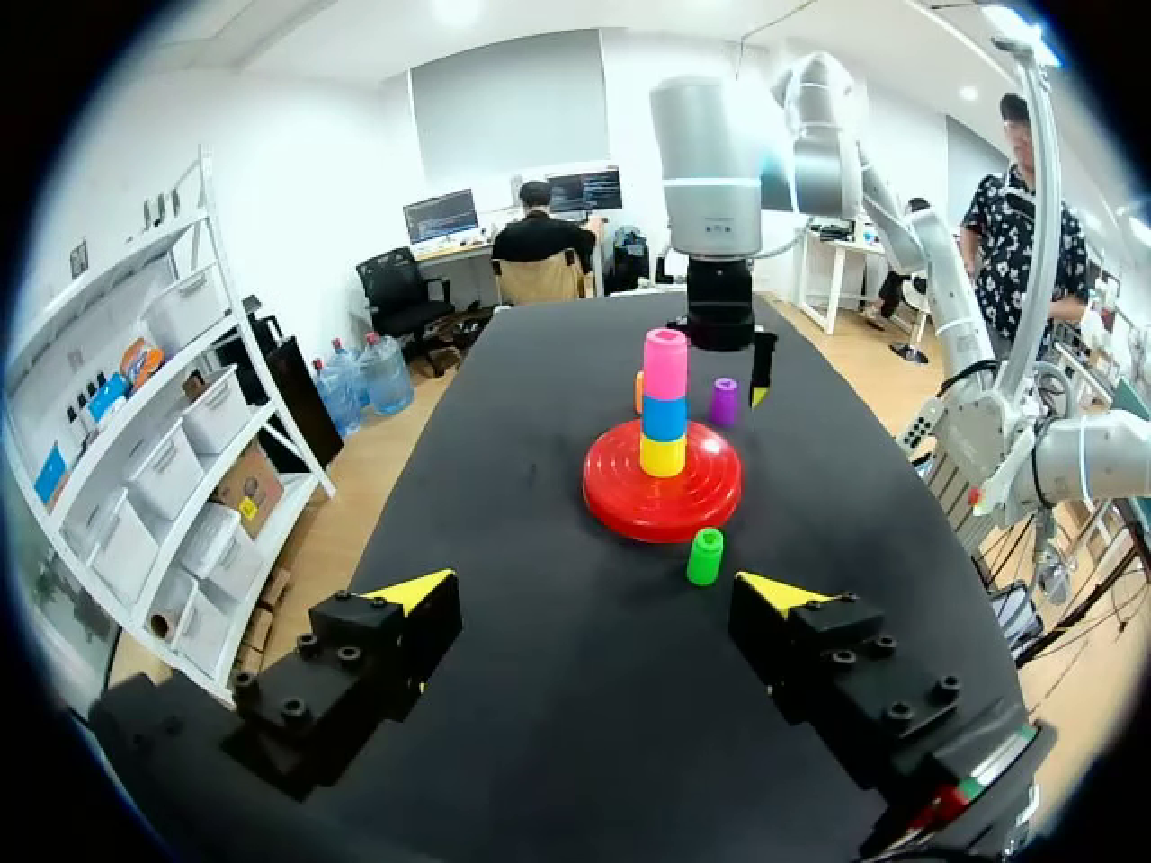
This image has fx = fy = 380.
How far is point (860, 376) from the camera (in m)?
1.87
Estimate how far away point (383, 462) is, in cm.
164.5
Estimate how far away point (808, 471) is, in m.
0.39
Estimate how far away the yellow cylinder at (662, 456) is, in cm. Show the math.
Physical span ≈ 4.3 cm
Edge pixels: (641, 455), (684, 458)
Apparent span = √((684 - 641)² + (458 - 455)²) = 43 px
Depth = focal length · physical span / apparent span = 380 · 4.3 / 43 = 38.0 cm
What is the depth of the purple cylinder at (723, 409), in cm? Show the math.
Physical span ≈ 6.3 cm
Edge pixels: (723, 378), (723, 427)
Apparent span = 427 - 378 = 49 px
Depth = focal length · physical span / apparent span = 380 · 6.3 / 49 = 48.9 cm
